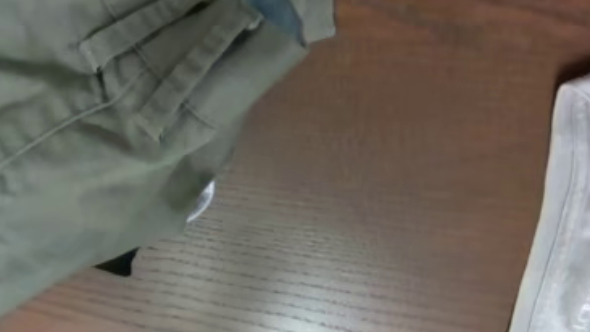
What distance separates pixel 476,239 from the camera?
Answer: Approximately 30.1 cm.
Please report the distance between the lens and pixel 542,99.
Answer: The camera is 28.7 cm from pixel 542,99.
I'd like to know the distance between pixel 476,239 and pixel 84,118.
Answer: approx 22.5 cm
At what distance from the camera does pixel 274,240 appear?
Answer: Maybe 29.9 cm.
